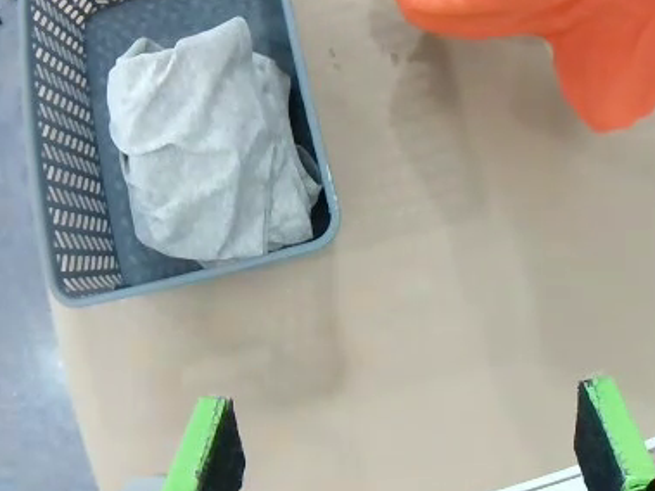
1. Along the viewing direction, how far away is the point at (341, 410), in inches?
21.3
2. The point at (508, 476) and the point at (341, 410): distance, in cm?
16.5
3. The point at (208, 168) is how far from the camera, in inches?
17.8
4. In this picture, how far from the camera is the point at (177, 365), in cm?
55.5
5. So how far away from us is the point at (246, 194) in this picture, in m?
0.478
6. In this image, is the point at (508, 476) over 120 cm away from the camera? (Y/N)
N.
